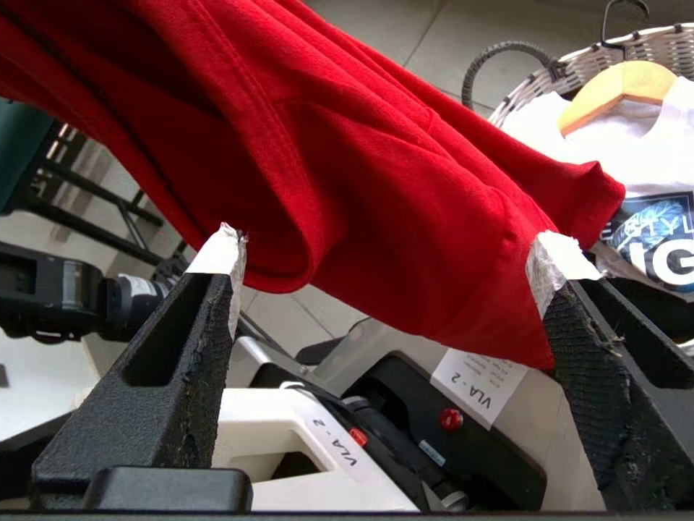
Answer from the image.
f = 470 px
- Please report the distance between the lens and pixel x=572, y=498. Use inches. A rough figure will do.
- 19 inches
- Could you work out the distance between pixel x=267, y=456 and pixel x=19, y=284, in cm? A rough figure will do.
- 32 centimetres
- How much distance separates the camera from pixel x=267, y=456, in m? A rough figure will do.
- 0.43 metres
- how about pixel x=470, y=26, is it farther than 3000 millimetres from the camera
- No
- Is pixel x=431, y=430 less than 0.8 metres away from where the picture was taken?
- Yes
